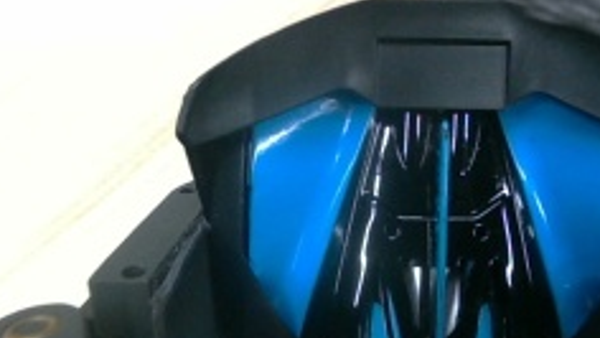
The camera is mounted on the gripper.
distance camera to the car at column 438, row 250: 7.2 cm.
distance camera to point column 207, row 318: 8.0 cm.
distance camera to point column 148, row 184: 19.3 cm.
distance camera to point column 372, row 219: 7.3 cm.
distance camera to point column 326, row 54: 6.9 cm.
distance camera to point column 3, row 95: 20.6 cm.
sensor-to-point column 181, row 163 distance: 19.5 cm.
Euclidean point column 181, row 163–the car at column 438, row 250: 13.7 cm.
